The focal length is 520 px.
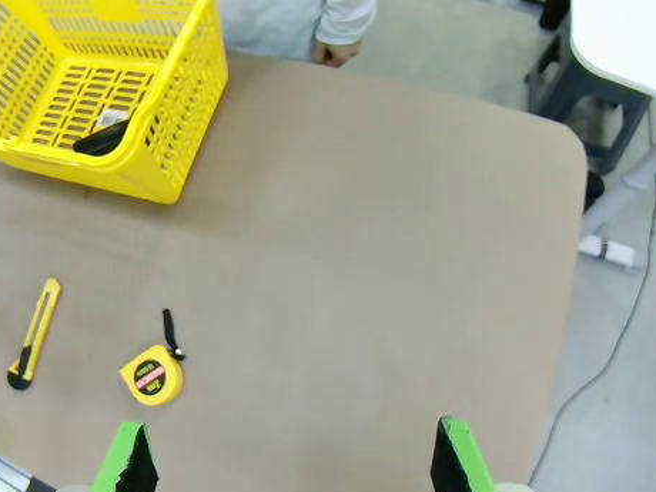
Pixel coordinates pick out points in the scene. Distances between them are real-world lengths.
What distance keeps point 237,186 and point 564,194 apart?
0.381m

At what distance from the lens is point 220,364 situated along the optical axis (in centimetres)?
53.4

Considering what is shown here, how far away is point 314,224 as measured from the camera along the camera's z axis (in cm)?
57.2

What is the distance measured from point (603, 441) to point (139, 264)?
135.0 centimetres

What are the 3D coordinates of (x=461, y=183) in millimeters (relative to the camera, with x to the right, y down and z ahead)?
(151, -72, 573)

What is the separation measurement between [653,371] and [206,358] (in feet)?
4.564

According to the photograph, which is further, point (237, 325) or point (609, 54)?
point (609, 54)

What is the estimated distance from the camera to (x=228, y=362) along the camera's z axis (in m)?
0.534

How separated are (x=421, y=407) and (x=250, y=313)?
0.206 metres

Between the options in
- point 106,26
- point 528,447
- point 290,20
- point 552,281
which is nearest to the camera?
point 528,447

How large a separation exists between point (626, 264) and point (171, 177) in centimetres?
137.1

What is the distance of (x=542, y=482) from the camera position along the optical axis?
126.0 centimetres

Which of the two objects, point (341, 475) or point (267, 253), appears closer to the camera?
point (341, 475)

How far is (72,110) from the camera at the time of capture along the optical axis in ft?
2.115

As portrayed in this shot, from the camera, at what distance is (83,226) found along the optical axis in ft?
1.961

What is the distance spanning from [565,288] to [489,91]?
1.324 metres

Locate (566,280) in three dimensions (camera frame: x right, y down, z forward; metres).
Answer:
(0.265, 0.035, 0.532)

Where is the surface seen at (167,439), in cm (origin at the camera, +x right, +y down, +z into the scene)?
(-17.2, 20.9, 51.3)

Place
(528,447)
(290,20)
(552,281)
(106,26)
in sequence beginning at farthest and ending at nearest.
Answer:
(290,20) > (106,26) > (552,281) > (528,447)

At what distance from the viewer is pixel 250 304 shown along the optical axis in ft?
1.808

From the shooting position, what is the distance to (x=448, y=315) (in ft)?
1.743

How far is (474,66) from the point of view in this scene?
1718 millimetres
